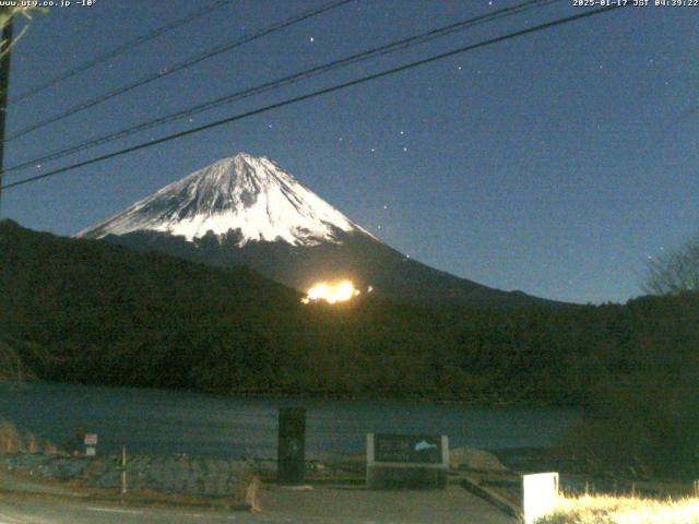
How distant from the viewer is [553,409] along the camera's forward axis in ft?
182

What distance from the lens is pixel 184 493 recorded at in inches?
606

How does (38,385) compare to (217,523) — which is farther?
(38,385)

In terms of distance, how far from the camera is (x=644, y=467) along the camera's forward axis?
2427 centimetres

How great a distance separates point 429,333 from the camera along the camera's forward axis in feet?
238

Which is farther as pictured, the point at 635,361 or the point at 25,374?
the point at 635,361

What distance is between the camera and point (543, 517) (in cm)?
980

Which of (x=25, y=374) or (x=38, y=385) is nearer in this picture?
(x=25, y=374)

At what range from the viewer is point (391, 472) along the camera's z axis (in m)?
17.5

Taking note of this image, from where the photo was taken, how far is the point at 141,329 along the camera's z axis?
70.5 meters

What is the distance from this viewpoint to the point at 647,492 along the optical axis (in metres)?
17.7

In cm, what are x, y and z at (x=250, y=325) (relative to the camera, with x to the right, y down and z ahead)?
(-773, 499, 7194)

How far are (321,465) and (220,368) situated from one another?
1785 inches

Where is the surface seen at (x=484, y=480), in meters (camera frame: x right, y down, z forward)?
(2.73, 4.44, 18.66)

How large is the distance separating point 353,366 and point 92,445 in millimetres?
48946

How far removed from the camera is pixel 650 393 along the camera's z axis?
25.4 m

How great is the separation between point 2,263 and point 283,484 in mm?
60354

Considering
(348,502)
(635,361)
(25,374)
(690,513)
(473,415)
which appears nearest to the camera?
(690,513)

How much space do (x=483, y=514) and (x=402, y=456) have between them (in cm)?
313

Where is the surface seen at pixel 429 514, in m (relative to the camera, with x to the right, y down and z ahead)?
(1.27, 3.99, 14.53)

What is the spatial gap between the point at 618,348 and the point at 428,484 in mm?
27841

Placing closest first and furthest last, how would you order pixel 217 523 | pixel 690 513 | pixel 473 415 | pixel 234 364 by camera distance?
1. pixel 690 513
2. pixel 217 523
3. pixel 473 415
4. pixel 234 364

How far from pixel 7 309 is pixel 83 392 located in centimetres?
1029
